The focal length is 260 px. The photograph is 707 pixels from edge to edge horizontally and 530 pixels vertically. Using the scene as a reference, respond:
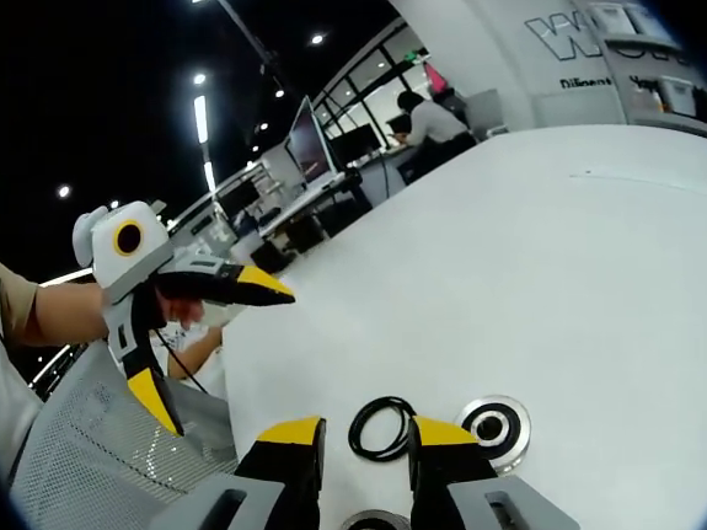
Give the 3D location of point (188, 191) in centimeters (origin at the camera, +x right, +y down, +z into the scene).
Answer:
(-313.3, -147.1, 411.6)

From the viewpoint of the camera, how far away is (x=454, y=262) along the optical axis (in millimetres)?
271

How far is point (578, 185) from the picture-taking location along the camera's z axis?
264mm

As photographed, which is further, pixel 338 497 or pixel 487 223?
pixel 487 223

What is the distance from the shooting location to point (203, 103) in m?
2.02

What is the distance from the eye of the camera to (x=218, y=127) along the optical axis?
3.07 m

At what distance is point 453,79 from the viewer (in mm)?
1787

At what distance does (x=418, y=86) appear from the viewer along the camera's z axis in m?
2.74

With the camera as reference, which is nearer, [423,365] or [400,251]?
[423,365]

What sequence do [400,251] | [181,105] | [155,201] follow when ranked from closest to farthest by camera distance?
[400,251], [181,105], [155,201]

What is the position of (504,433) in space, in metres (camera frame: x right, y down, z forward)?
(0.071, 0.078, 0.089)

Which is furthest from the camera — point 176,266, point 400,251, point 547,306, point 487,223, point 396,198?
point 396,198

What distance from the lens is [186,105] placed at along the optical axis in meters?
2.11

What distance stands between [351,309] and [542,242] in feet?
0.74

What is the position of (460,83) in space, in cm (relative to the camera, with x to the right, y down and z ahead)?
(90.8, -165.0, 175.6)

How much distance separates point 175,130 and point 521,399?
374.6cm

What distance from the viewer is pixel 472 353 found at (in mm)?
162

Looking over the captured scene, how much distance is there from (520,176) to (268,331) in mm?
505

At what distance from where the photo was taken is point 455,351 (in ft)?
0.56

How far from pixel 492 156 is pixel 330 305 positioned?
593 mm

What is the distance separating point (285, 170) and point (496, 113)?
157.30 inches

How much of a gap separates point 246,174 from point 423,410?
5.39 metres

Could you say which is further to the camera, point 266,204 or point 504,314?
point 266,204
